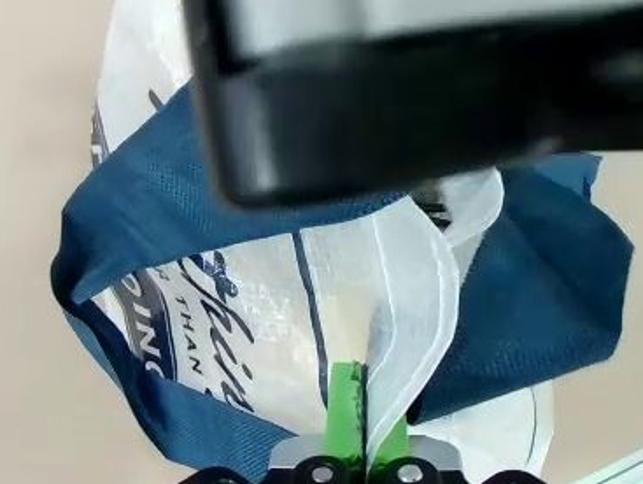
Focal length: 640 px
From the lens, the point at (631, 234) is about 42 cm away.
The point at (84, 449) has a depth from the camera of 38 cm.
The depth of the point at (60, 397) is 37 cm.
